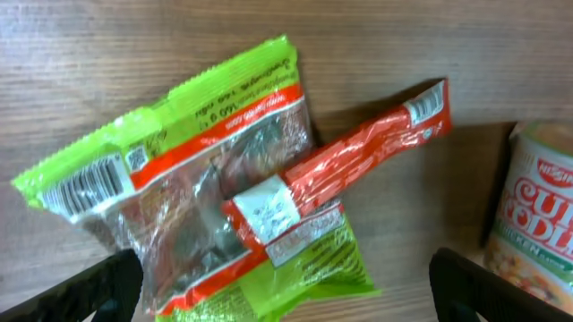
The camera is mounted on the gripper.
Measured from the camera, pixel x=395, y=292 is 8.8 inches away.
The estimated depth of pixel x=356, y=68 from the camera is 6.5 inches.
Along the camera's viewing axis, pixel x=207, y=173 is 5.6 inches out.
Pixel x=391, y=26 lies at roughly 6.3 inches from the camera.
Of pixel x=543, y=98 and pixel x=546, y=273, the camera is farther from pixel x=543, y=98.
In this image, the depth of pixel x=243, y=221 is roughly 5.7 inches.
